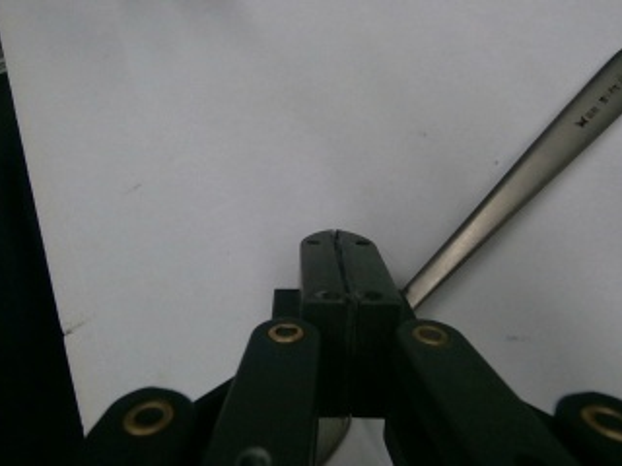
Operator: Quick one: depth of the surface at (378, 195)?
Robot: around 12.0 cm
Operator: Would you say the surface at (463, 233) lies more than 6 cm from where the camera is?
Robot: yep
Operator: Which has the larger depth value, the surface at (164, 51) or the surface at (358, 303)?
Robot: the surface at (164, 51)
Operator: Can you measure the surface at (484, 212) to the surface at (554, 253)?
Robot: around 2.0 cm
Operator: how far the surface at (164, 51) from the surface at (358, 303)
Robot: around 12.3 cm
